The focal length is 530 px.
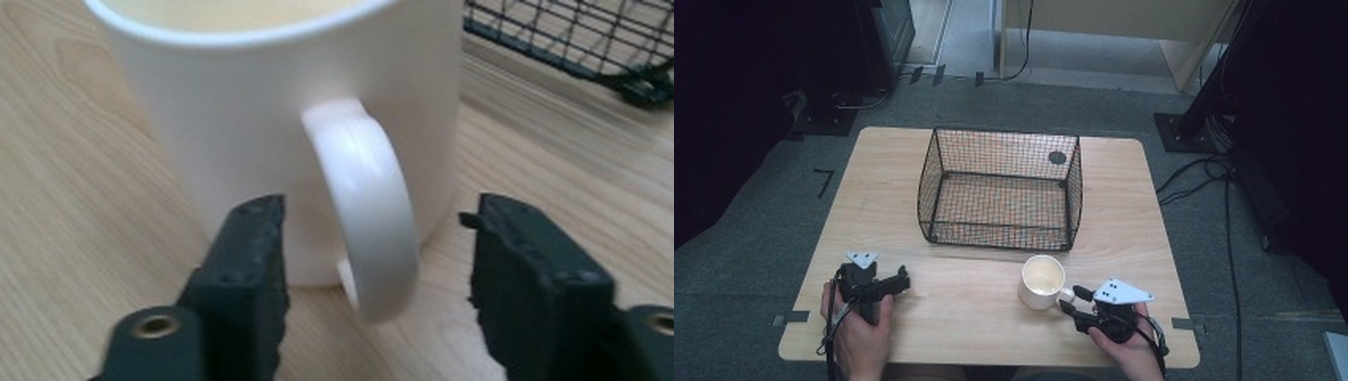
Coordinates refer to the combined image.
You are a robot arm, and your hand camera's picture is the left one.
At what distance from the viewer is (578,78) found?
7.68 inches

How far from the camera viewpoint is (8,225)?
189 millimetres

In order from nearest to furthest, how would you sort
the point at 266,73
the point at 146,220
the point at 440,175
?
the point at 266,73
the point at 440,175
the point at 146,220

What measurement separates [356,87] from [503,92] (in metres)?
0.117

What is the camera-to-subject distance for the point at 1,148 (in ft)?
0.704

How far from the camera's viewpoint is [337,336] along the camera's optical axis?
5.79 inches

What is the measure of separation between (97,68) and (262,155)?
0.171 m

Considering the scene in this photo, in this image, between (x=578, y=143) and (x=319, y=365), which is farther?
(x=578, y=143)

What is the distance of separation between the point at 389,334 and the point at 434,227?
0.116 feet

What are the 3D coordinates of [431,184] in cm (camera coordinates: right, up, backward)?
(2.5, 0.2, -13.8)

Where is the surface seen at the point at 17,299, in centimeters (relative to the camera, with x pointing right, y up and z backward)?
(-10.3, -3.6, -16.9)

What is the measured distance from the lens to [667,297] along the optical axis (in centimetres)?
14.1

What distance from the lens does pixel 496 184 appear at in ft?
0.564

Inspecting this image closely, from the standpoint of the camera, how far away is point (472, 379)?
0.135 m

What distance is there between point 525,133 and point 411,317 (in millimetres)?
79

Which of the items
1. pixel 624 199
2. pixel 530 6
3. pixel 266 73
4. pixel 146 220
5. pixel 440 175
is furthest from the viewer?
pixel 530 6

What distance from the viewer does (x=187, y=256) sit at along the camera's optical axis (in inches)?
6.70

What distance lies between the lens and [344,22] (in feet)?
0.285

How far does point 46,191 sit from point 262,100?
14.1 cm

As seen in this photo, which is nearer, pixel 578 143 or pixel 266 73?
pixel 266 73

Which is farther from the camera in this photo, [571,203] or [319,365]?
[571,203]

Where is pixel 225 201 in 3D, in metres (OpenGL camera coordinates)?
(-0.026, -0.003, -0.122)

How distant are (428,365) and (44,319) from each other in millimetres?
119
